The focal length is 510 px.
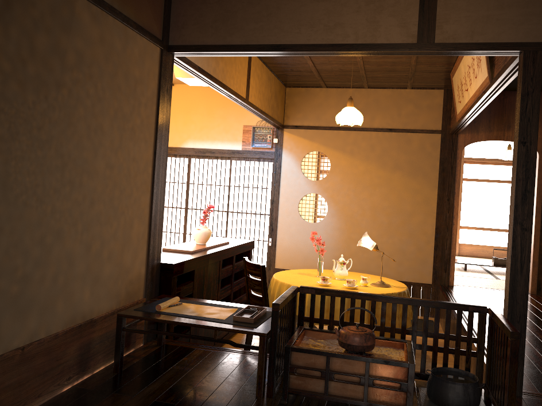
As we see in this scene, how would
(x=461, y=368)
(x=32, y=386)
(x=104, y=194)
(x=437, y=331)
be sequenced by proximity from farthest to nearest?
(x=461, y=368) > (x=437, y=331) > (x=104, y=194) > (x=32, y=386)

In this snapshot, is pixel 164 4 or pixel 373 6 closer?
pixel 373 6

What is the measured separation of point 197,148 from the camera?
7.56 m

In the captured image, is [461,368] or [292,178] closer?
[461,368]

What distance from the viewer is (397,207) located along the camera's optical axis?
6914mm

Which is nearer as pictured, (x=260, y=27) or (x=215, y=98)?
(x=260, y=27)

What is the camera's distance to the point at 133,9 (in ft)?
9.89

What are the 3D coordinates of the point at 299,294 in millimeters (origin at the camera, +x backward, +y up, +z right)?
(-3227, -576, 182)

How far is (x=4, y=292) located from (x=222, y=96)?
18.6 feet

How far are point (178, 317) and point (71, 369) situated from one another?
61 cm

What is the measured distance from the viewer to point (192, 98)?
7.58 m

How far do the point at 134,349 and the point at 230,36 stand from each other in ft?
7.09

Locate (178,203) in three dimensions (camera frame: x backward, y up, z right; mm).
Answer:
(-9900, -15, -1796)

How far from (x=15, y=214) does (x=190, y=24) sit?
73.6 inches

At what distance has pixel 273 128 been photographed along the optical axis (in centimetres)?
729

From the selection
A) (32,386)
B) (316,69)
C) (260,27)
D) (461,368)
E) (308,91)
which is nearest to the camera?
(32,386)

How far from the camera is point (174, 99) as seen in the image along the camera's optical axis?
765 centimetres

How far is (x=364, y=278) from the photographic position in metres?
4.80

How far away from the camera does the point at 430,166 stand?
681 centimetres

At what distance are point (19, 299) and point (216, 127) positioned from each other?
215 inches

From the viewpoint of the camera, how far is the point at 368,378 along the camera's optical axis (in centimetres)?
253

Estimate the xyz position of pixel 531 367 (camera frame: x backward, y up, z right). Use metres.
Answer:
(-3.52, -1.12, 1.77)

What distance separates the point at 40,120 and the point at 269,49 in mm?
1584
